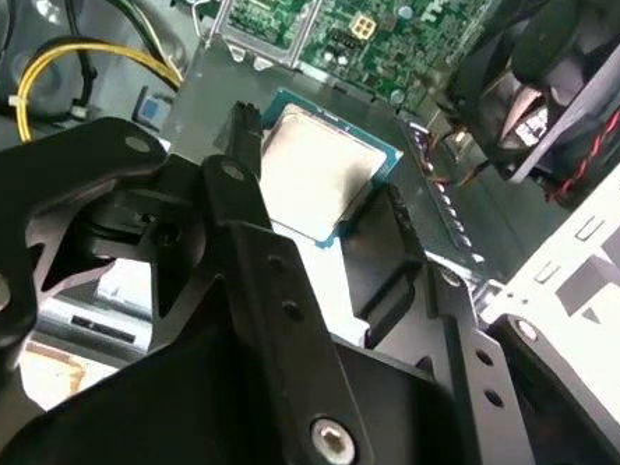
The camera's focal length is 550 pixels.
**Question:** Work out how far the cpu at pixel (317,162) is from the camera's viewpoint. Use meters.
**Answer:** 0.147

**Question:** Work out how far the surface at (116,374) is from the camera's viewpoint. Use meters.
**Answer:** 0.067

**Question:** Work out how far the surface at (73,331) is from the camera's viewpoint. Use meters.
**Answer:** 0.223

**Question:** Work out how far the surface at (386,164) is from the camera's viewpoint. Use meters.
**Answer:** 0.149

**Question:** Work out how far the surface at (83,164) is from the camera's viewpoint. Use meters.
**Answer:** 0.091

